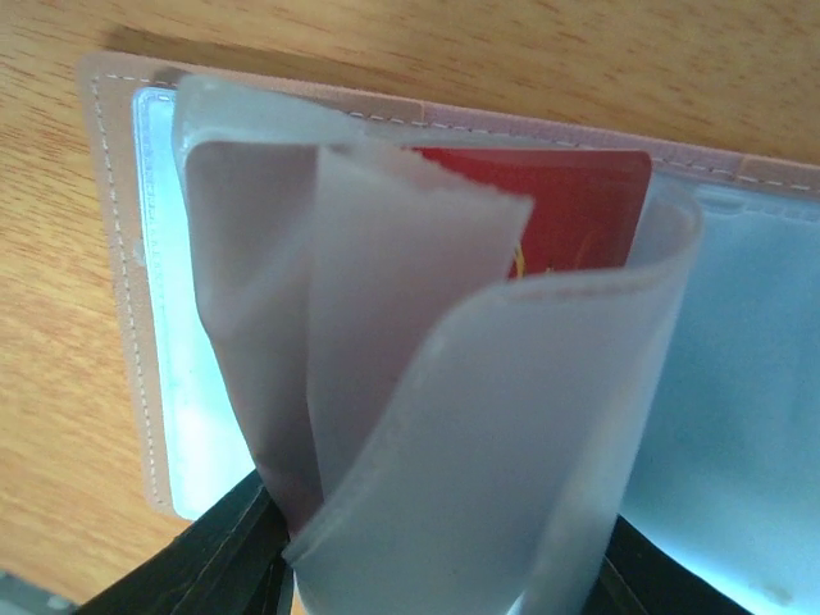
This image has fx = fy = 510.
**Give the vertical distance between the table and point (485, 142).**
Its height is 0 mm.

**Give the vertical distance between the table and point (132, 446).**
Its height is 0 mm.

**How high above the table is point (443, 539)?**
Its height is 31 mm.

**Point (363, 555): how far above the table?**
Its height is 33 mm.

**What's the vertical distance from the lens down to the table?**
The camera is at 78 mm.

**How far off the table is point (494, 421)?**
It's 25 mm up.

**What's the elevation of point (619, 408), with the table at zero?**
It's 18 mm up.

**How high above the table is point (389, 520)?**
Its height is 32 mm.

